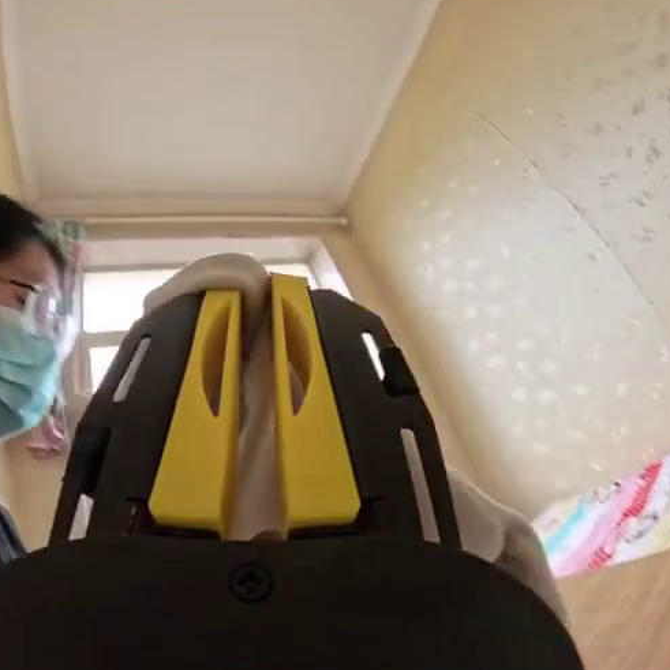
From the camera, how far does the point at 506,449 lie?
2171 mm

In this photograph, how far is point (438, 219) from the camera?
2345 millimetres

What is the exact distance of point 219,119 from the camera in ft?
6.83

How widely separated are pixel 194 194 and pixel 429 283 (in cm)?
179.2

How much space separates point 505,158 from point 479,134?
0.22 m

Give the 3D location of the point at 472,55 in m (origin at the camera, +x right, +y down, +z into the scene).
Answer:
(0.872, -1.525, 1.775)

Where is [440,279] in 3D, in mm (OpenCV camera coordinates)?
(684, -344, 2440)

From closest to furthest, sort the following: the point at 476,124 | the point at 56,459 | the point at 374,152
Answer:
the point at 56,459 → the point at 476,124 → the point at 374,152

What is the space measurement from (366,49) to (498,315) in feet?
5.77

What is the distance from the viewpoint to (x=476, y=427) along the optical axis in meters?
2.36

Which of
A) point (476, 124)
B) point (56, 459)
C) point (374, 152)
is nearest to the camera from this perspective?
point (56, 459)

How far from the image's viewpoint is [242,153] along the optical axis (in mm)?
2384

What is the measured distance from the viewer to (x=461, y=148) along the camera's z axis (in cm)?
205.8

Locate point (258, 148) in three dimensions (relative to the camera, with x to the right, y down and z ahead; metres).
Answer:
(-0.491, -1.280, 2.386)

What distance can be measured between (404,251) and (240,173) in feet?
4.27

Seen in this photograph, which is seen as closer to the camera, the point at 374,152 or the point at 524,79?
the point at 524,79

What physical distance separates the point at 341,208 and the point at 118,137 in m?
1.89

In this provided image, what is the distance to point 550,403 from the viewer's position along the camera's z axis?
6.255ft

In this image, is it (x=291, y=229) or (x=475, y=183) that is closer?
(x=475, y=183)

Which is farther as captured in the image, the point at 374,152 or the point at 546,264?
the point at 374,152

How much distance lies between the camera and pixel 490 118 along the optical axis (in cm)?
184.4

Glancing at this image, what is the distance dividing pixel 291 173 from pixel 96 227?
1.56 meters

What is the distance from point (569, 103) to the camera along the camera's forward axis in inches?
57.38
